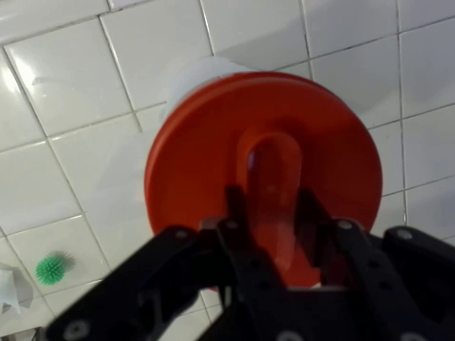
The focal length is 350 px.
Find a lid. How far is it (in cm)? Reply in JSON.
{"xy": [261, 133], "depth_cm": 15.2}
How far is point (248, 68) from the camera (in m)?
0.42
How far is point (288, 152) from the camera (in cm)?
15.2
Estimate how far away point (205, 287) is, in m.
0.12
